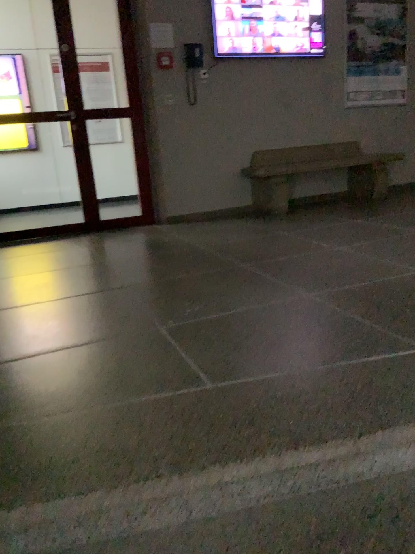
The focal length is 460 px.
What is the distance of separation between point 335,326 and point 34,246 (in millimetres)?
2798

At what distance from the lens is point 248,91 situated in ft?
15.3

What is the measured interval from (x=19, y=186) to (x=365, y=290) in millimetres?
3330

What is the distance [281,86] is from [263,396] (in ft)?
13.6

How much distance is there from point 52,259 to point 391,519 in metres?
2.76

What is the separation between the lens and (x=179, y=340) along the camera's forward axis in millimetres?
1767

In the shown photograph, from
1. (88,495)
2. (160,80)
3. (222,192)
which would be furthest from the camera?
(222,192)

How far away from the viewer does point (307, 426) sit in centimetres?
118

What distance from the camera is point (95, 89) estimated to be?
176 inches

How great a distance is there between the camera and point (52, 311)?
2199 mm

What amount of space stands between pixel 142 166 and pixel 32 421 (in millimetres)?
3418

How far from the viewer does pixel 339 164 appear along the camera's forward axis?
15.0 feet

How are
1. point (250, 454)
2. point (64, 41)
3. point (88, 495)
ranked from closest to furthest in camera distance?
1. point (88, 495)
2. point (250, 454)
3. point (64, 41)

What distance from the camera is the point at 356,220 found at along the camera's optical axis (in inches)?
152

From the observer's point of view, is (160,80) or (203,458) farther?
(160,80)

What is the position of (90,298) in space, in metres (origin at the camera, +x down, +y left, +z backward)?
(0.14, 0.59, -2.34)

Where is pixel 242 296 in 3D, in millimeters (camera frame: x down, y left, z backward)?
(122, -169, -2199)

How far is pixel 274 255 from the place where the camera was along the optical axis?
9.62ft

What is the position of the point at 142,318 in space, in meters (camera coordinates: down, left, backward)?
(0.21, 0.28, -2.02)

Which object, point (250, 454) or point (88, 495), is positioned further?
point (250, 454)

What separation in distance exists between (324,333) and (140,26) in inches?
140

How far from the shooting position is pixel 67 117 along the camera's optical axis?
4.14m
